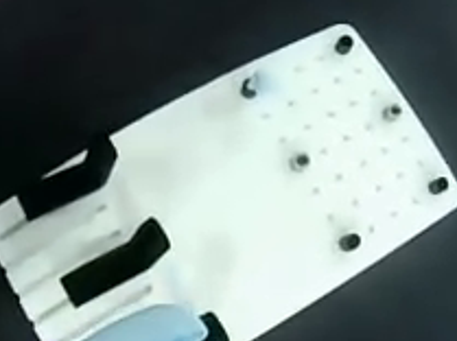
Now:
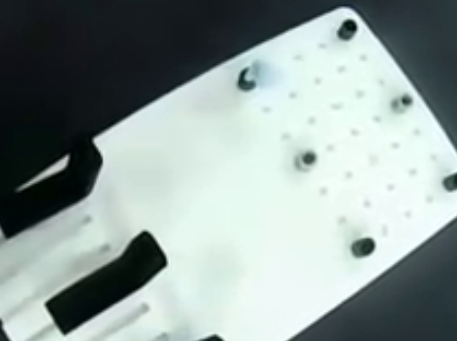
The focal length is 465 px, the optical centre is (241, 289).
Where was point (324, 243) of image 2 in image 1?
[313, 237]
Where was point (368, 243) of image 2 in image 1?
[354, 239]
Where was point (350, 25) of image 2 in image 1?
[347, 40]
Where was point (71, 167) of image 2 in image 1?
[88, 160]
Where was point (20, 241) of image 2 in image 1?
[40, 224]
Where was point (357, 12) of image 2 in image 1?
[354, 28]
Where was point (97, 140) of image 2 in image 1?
[113, 138]
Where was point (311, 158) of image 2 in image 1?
[305, 160]
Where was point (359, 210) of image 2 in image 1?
[348, 209]
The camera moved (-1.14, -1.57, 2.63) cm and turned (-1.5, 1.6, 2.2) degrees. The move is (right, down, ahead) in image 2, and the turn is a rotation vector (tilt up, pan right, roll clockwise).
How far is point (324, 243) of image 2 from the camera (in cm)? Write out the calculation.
In image 1: (313, 237)
Lens distortion: small
Corrected for the turn = (313, 237) rotated by (1.5, -1.6, -2.2) degrees = (298, 222)
Disparity in x = 298 - 324 = -26 px
Pixels from centre = 298 - 241 = 57 px
Depth = (focal length · move right - pixels from centre · move ahead) / disparity = (465 · (-1.14) - 57 · 2.63) / (-26) = (-530.1 - 149.91) / (-26) = -680.01 / (-26) = 26.2 cm
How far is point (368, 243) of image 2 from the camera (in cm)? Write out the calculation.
In image 1: (354, 239)
Lens distortion: small
Corrected for the turn = (354, 239) rotated by (1.5, -1.6, -2.2) degrees = (338, 223)
Disparity in x = 338 - 368 = -30 px
Pixels from centre = 338 - 241 = 97 px
Depth = (focal length · move right - pixels from centre · move ahead) / disparity = (465 · (-1.14) - 97 · 2.63) / (-30) = (-530.1 - 255.11) / (-30) = -785.21 / (-30) = 26.2 cm
